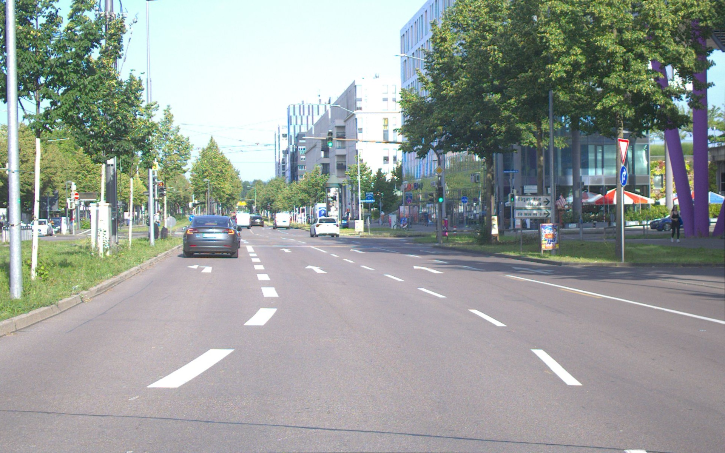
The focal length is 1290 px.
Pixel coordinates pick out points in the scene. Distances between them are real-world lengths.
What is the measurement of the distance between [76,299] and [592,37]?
23955mm

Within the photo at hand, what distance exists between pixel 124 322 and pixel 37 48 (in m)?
8.72

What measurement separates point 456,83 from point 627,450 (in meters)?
42.6

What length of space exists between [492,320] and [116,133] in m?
20.7

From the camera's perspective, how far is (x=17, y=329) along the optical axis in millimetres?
14602

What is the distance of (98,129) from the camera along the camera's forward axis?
36.1m

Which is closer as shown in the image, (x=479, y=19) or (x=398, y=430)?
(x=398, y=430)

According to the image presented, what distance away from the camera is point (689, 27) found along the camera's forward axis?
127 feet

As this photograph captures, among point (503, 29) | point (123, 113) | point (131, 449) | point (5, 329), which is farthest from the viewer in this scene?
point (503, 29)

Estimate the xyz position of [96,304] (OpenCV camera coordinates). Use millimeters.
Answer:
(-3885, 1202, 19035)

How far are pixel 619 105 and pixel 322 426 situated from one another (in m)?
31.7

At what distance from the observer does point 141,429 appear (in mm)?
8372

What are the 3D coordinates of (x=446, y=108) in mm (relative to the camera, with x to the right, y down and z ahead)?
(3915, -5121, 58917)

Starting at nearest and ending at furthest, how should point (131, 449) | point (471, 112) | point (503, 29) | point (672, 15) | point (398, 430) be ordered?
1. point (131, 449)
2. point (398, 430)
3. point (672, 15)
4. point (503, 29)
5. point (471, 112)

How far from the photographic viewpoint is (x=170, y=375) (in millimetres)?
11152

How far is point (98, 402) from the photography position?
9.49 metres

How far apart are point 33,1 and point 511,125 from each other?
3717 centimetres

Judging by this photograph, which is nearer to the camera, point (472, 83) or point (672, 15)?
point (672, 15)

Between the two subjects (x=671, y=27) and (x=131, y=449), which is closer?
(x=131, y=449)

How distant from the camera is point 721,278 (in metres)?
28.1

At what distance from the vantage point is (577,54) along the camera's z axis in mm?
37438

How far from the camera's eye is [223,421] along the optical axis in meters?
8.84

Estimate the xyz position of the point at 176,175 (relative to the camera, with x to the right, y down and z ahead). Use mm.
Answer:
(-9816, -2464, 69162)
